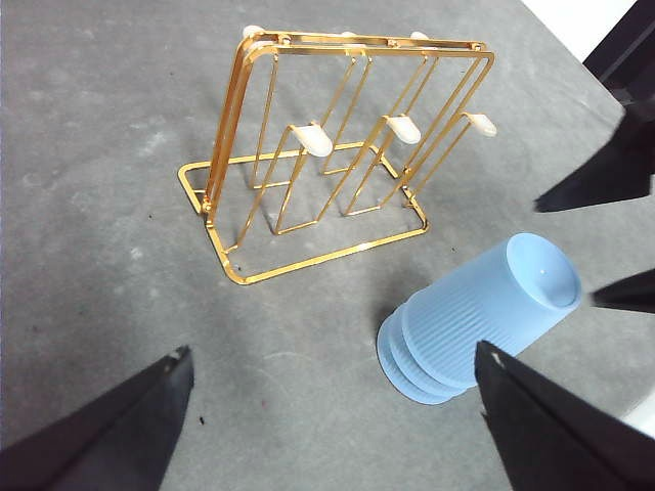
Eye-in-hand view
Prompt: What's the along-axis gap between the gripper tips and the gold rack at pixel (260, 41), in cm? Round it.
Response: Looks like 20 cm.

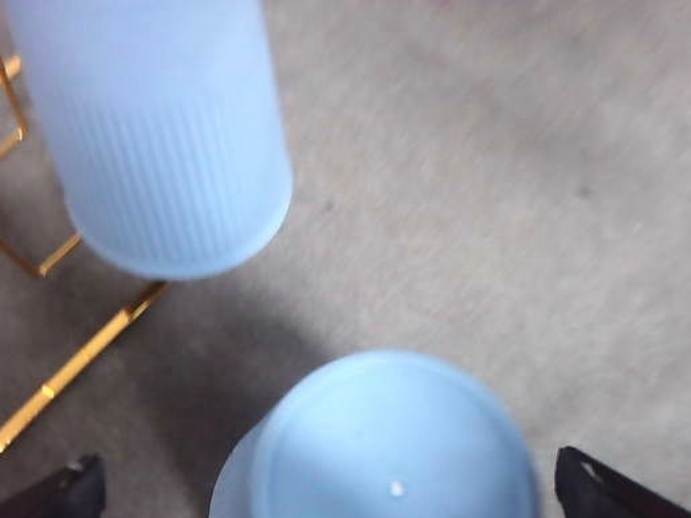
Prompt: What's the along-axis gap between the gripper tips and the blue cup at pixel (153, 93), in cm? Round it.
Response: Looks like 5 cm.

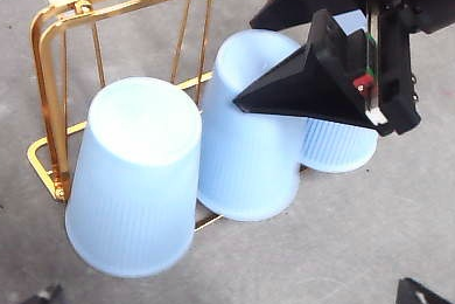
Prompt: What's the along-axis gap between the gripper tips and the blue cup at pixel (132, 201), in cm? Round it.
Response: Looks like 14 cm.

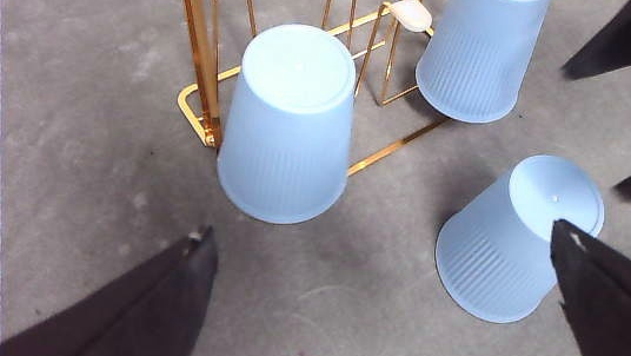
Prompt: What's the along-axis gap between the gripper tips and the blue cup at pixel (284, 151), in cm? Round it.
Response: Looks like 14 cm.

